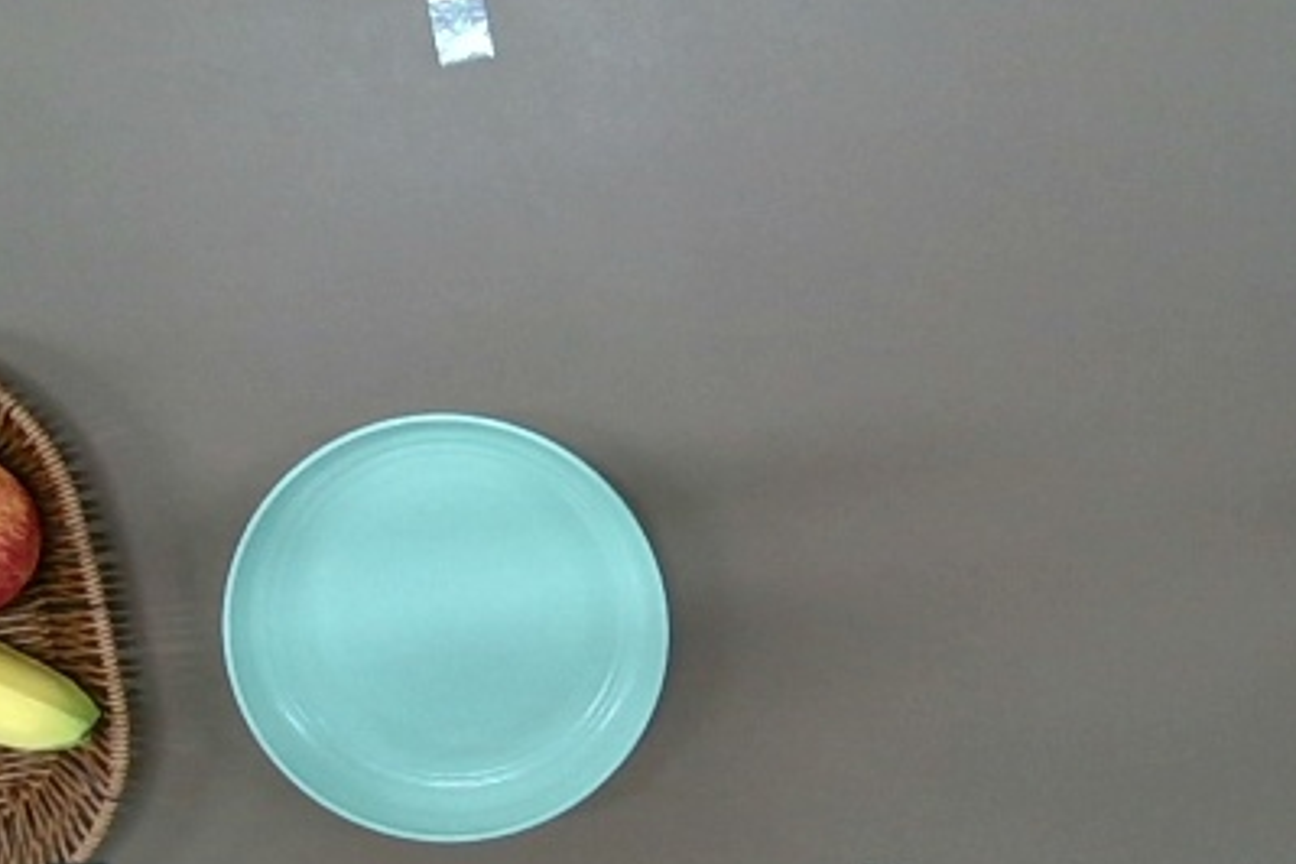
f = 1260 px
<question>Camera distance of the plate at 446,599?
A: 31 cm
B: 58 cm
C: 9 cm
D: 17 cm</question>
<answer>B</answer>
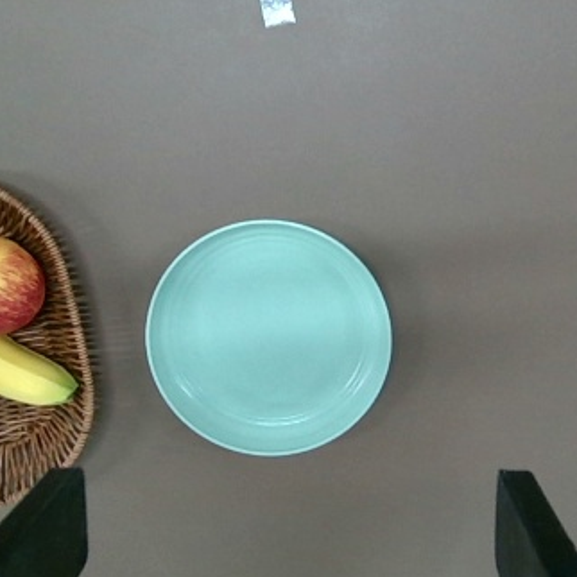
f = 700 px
<question>Camera distance of the plate at 269,321?
A: 58 cm
B: 38 cm
C: 17 cm
D: 25 cm</question>
<answer>A</answer>
